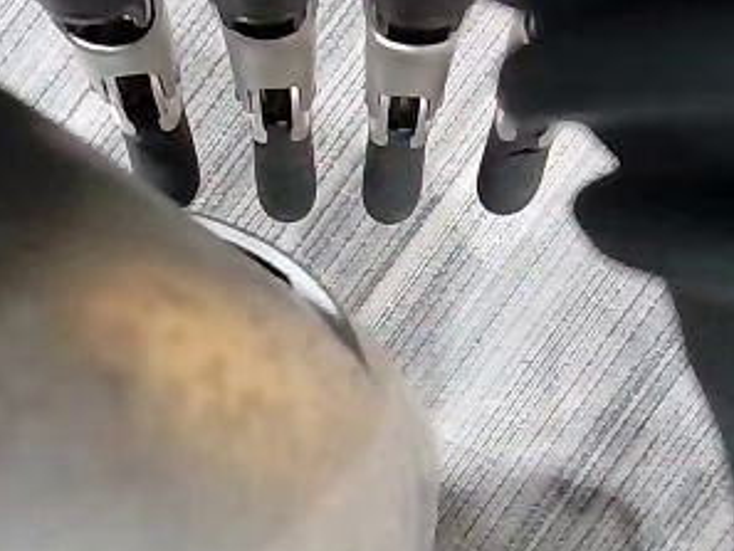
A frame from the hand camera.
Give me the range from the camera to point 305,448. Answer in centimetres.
approximately 8.8 centimetres
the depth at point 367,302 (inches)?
approximately 19.5 inches
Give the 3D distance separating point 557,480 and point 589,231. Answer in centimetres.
approximately 47.4 centimetres
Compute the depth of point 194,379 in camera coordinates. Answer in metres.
approximately 0.074 metres
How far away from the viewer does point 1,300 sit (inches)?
approximately 2.3 inches
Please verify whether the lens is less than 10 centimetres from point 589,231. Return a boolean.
true
